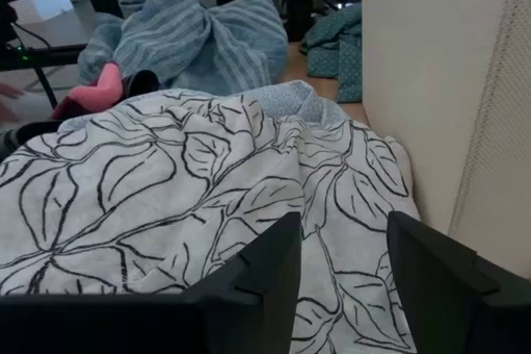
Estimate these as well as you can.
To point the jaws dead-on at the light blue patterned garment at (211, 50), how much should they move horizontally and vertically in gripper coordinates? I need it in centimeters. It's 15.6 centimeters to the left and 4.3 centimeters up in the gripper's frame.
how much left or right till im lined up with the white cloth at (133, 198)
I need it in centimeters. I'd say 9.7 centimeters to the left.
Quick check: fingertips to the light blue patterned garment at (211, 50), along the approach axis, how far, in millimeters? Approximately 419 millimeters.
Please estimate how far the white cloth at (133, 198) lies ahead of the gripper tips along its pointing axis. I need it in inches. Around 2.0 inches to go.
